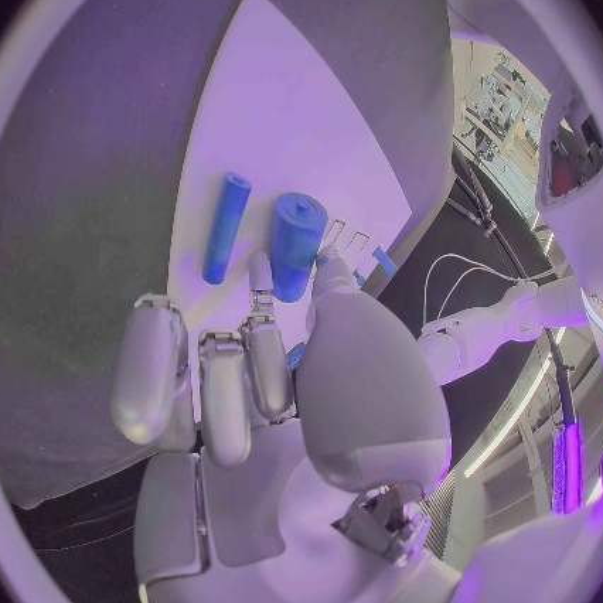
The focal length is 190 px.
Q1. Guess how far the thick blue cylinder at pixel (296, 244) is from the lens. [centimetres] Leave out the unit.
A1. 11.0

Q2. how far away is the thick blue cylinder at pixel (296, 244) from the thin blue rod at pixel (225, 227)
[centimetres] Leave out the unit.
A2. 4.2

Q3. Camera distance of the thin blue rod at pixel (225, 227) in centimetres? Leave out the unit.
A3. 8.5

